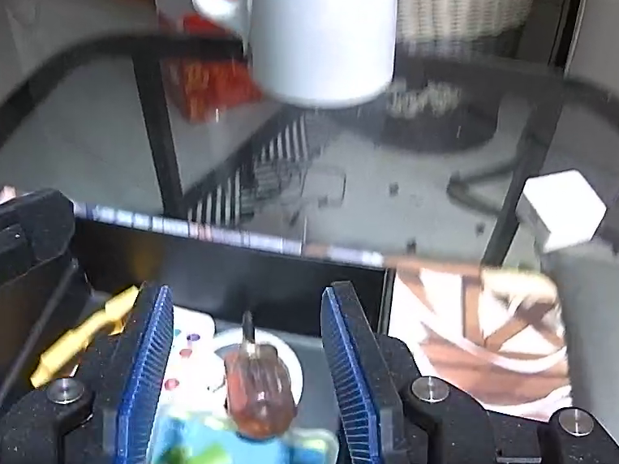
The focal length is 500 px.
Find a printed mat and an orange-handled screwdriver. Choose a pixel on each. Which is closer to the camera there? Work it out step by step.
Printed mat: at (469, 343), depth ≈ 24.9 cm
Orange-handled screwdriver: at (260, 392), depth ≈ 17.8 cm
Depths: 17.8 < 24.9
Answer: orange-handled screwdriver
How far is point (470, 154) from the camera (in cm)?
37.7
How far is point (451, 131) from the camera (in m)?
0.40
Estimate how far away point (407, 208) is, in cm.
33.6
